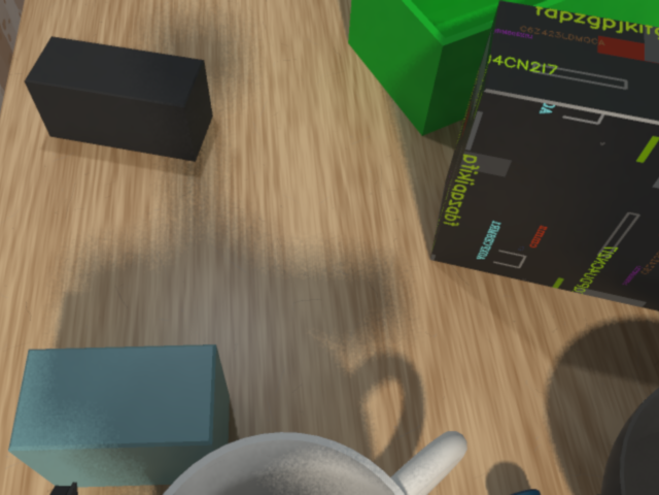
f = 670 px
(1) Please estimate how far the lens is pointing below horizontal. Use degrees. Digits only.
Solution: 58
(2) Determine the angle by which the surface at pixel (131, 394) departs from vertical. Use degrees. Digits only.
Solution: 90
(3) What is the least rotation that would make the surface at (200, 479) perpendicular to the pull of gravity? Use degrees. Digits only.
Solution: 88
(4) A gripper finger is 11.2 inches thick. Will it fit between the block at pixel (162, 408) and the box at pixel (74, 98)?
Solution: nope
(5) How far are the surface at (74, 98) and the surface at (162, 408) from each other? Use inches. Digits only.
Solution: 7.5
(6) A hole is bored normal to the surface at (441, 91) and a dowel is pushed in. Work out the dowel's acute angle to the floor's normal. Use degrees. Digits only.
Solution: 90
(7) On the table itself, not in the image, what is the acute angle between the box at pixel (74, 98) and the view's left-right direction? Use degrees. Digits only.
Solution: 11
